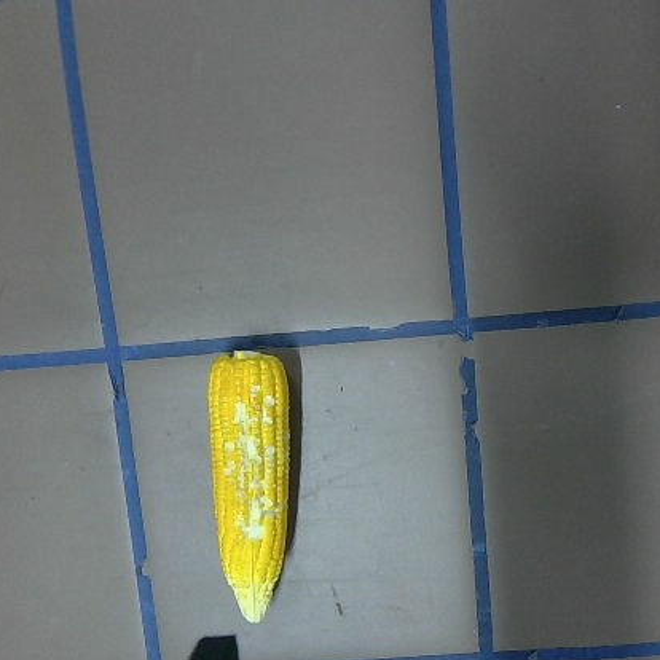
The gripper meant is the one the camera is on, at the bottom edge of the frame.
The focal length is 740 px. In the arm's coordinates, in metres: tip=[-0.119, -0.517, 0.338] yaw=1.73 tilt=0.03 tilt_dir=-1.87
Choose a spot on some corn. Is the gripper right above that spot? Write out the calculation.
Corn: at (249, 439)
Where the gripper would land: (437, 419)
Gap right in the picture ~ -0.117 m
Gap up in the picture ~ -0.003 m
Picture right, in the arm's axes = (cos(yaw), sin(yaw)) = (cos(1.73), sin(1.73)) = (-0.159, 0.987)
Picture up, in the arm's axes = (-sin(yaw), cos(yaw)) = (-0.987, -0.159)
Move = gap right * picture right + gap up * picture up = -0.117 * (-0.159, 0.987) + (-0.003) * (-0.987, -0.159) = (0.022, -0.115) m
Target = tip + move = (-0.119, -0.517) + (0.022, -0.115) = (-0.097, -0.632) m
Distance to move = sqrt(0.022**2 + (-0.115)**2) = 0.117 m
Lined up (within 0.02 m)? 0.117 >= 0.02, so no
